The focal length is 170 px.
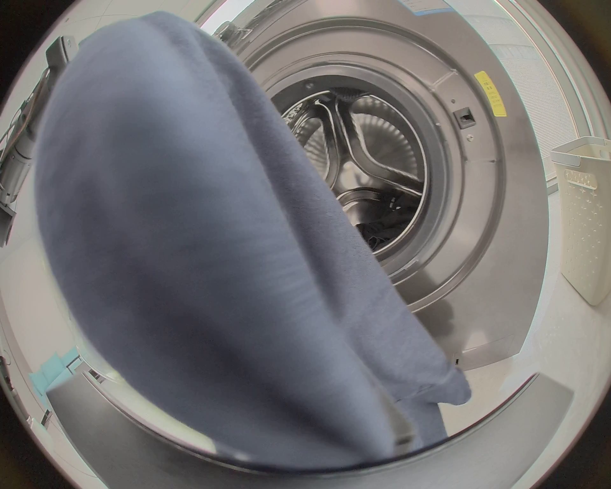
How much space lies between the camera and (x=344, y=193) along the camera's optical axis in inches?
18.33

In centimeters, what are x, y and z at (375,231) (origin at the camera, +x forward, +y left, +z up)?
(38.7, -16.9, 2.9)

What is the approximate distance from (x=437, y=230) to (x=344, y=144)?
0.355 metres

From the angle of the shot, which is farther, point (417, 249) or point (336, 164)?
point (336, 164)

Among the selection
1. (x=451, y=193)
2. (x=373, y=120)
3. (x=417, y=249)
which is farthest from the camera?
(x=373, y=120)

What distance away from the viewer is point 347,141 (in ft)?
1.314

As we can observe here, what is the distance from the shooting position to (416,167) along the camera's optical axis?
36.7 cm

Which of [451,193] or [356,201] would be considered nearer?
[451,193]

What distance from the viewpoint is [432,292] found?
19.2cm

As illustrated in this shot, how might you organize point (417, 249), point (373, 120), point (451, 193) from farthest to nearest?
point (373, 120)
point (417, 249)
point (451, 193)

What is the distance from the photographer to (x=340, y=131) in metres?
0.399

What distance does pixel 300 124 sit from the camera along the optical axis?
44.0 cm

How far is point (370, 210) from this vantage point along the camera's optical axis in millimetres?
459

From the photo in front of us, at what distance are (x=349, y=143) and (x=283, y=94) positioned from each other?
10.59 inches

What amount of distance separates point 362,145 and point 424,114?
0.979ft

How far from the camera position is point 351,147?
0.400m

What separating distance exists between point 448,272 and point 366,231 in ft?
0.835

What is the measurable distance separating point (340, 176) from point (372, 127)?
0.167 metres

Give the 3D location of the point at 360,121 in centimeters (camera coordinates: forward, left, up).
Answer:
(38.0, -14.9, 34.0)

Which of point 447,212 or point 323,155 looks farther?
point 323,155

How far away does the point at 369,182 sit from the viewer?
1.390 ft

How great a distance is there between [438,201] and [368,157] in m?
0.302

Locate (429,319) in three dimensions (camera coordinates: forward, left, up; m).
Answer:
(0.205, -0.189, -0.117)
